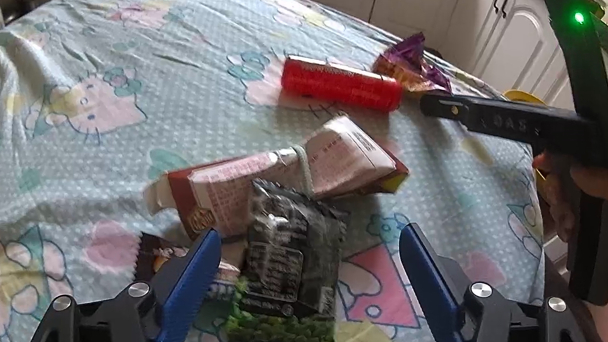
Q1. Which side of the photo is the cartoon-print cloth at pixel [142, 73] not on, right or left?
A1. right

Q2. A laser rangefinder at the camera fires one pulse that strikes both the red cylindrical tube and the black-green packet at pixel [284, 299]. Does the reflection off the red cylindrical tube come back earlier?
A2. no

Q3. If the arm drove the camera straight at either of the black-green packet at pixel [284, 299] or the red cylindrical tube at the same speed, which would leave more time to stop before impact?
A3. the red cylindrical tube

Q4. Which is safer from a crop that removes the top part of the photo, the black-green packet at pixel [284, 299] or the red cylindrical tube?
A4. the black-green packet

